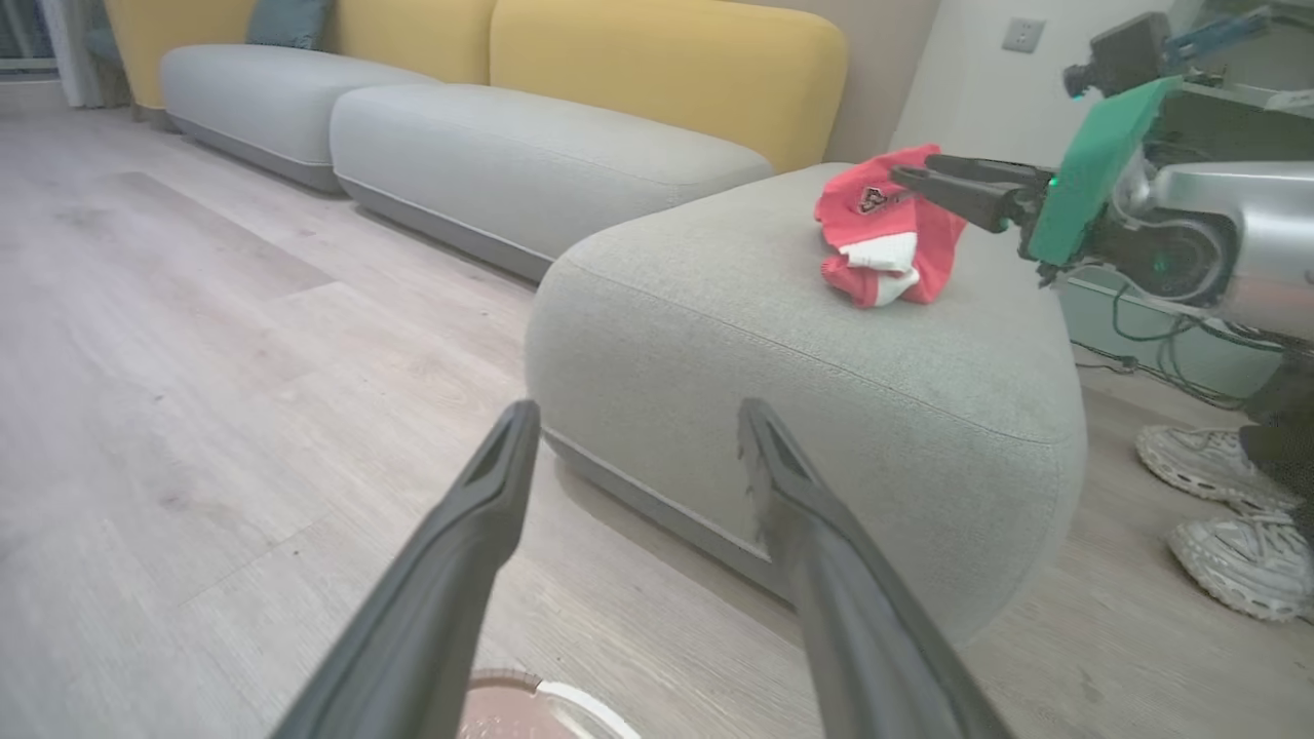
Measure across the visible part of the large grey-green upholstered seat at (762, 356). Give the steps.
Real size ≈ 55.2 cm
Edges: (554, 263), (1078, 499)
Size in pixels = sqrt((1078 - 554)^2 + (499 - 263)^2) = 575 px
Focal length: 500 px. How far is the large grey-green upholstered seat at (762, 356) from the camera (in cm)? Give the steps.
Depth = focal length * real size / size in pixels = 500 * 55.2 / 575 = 48.0 cm
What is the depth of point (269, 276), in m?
1.14
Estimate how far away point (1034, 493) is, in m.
0.39
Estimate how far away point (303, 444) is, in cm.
73.2
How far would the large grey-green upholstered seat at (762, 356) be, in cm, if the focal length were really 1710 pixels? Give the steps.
Depth = focal length * real size / size in pixels = 1710 * 55.2 / 575 = 164.2 cm
